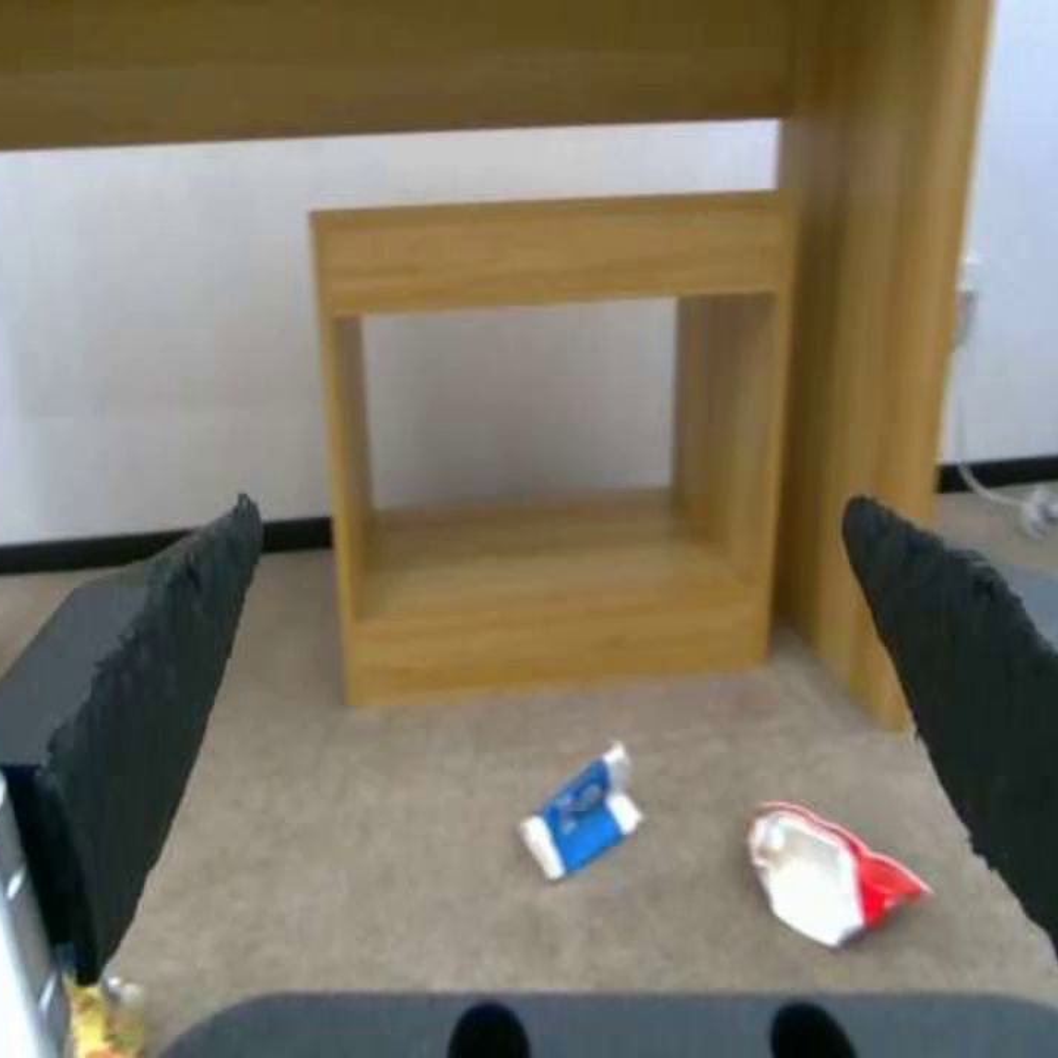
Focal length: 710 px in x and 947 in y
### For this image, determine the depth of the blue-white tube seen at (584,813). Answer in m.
0.712 meters

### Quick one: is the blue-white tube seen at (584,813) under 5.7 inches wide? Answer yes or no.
yes

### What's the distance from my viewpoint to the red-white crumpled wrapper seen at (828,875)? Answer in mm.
619 millimeters

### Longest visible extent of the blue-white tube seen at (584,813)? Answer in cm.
11.2 centimeters

